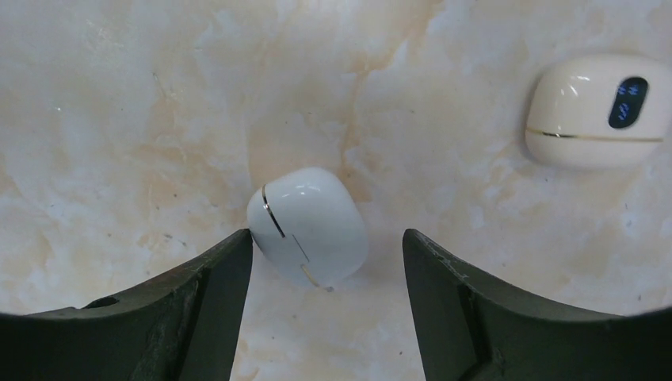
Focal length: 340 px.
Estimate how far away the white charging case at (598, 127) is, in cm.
13.2
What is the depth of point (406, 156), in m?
0.154
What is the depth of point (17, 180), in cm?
14.7
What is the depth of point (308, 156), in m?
0.151
